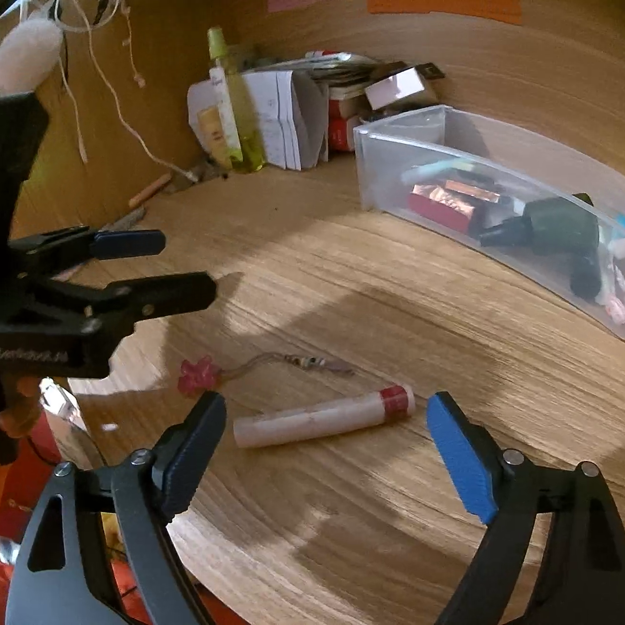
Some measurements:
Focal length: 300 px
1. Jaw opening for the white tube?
About 0.015 m
